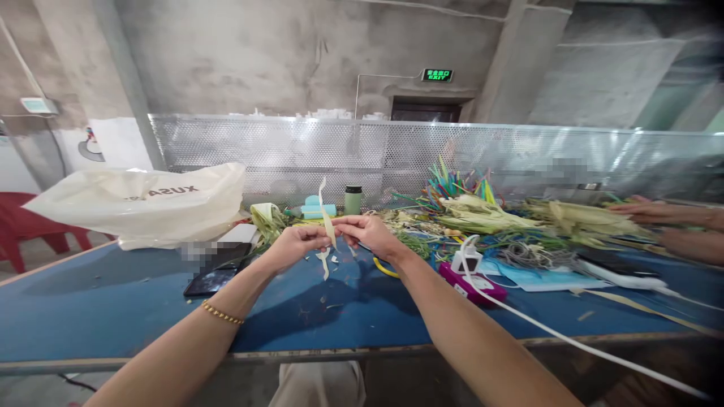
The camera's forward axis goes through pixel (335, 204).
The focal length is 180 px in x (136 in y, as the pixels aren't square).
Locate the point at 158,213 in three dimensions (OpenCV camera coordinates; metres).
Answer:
(-0.424, 0.029, 0.423)

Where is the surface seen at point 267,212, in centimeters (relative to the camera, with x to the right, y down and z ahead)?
(-21.0, 3.1, 55.2)

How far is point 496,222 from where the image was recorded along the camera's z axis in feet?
1.784

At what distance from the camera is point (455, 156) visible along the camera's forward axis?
76.8cm

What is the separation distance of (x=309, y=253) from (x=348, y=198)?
0.348 m

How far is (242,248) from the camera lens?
434 mm

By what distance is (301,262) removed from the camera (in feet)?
1.390

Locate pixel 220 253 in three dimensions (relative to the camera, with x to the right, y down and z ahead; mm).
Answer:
(-261, 149, 403)

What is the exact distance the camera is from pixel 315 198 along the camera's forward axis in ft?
2.548

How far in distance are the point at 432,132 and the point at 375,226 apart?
3.014 ft

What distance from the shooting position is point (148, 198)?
529 mm

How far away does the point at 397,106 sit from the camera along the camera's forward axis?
2189mm

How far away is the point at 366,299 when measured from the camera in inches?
11.78

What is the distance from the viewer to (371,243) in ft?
0.932

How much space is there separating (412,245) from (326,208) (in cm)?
37.4
